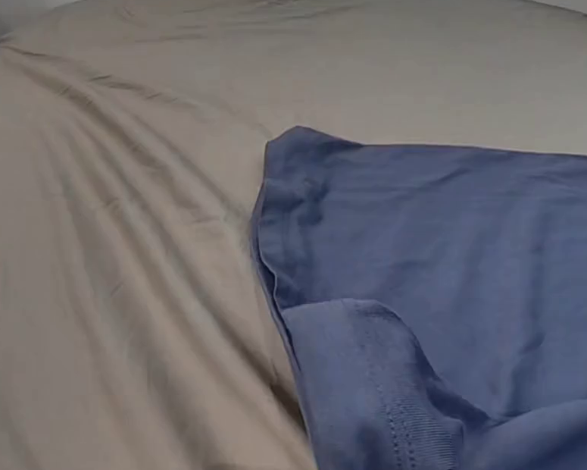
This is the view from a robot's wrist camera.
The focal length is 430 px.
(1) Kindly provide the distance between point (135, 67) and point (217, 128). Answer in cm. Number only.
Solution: 26.8
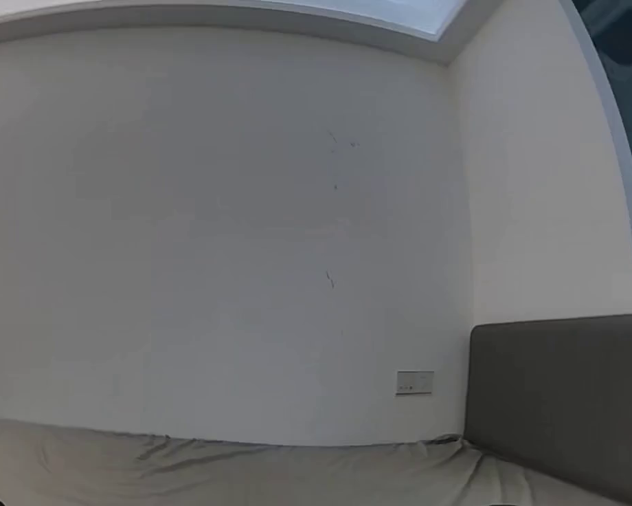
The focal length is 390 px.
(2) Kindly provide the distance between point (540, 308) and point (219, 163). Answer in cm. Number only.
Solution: 137.8
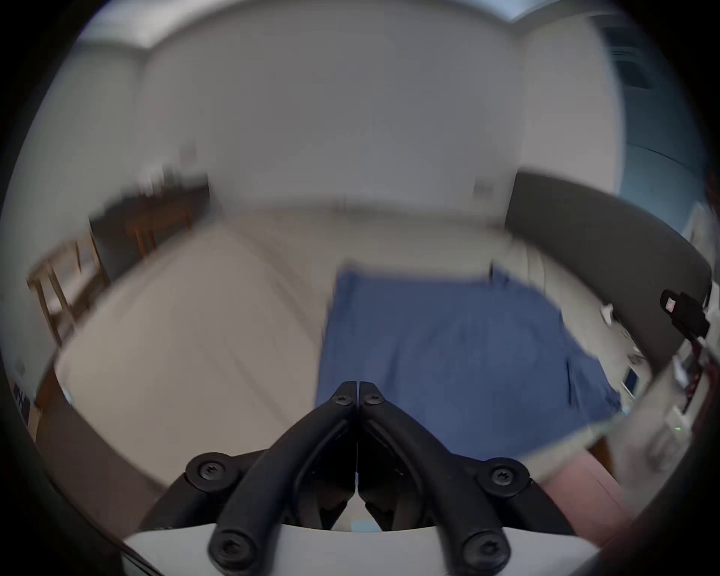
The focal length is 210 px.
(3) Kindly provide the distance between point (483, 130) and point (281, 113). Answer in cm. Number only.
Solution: 136.7
